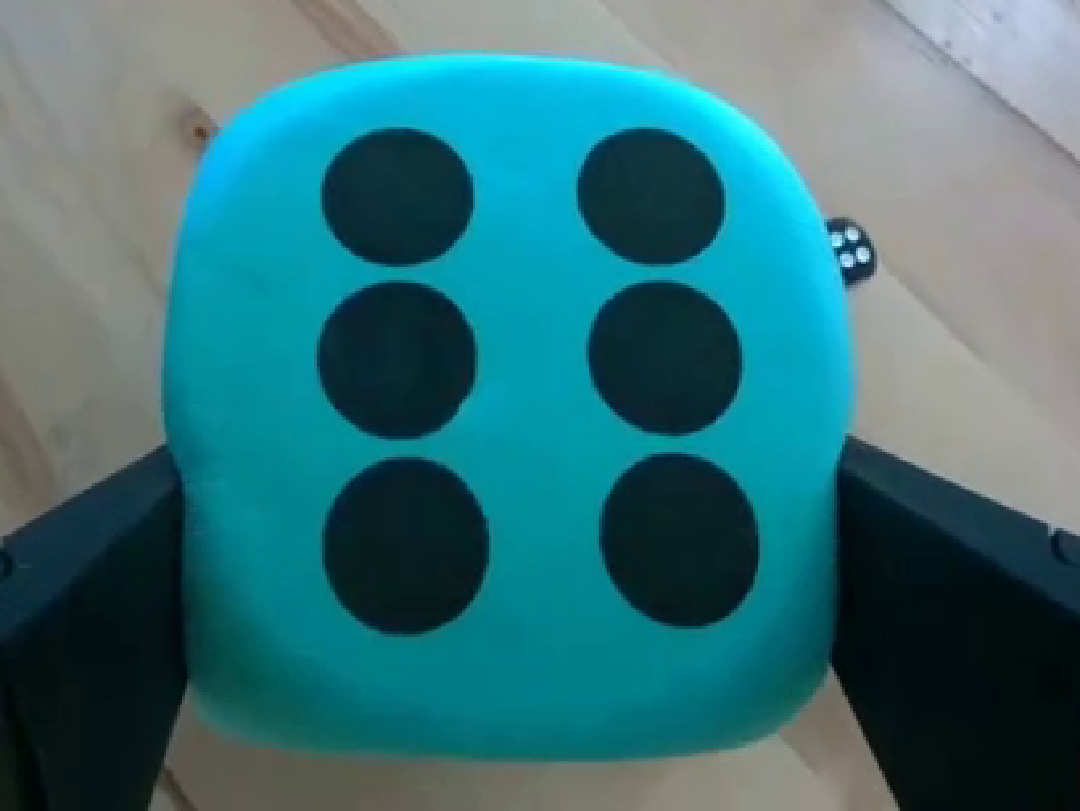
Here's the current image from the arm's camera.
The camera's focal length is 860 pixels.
The teal die at 508,400 has a width of 7.4 centimetres.
Relative to the camera, the teal die at 508,400 sits at a depth of 9.1 centimetres.
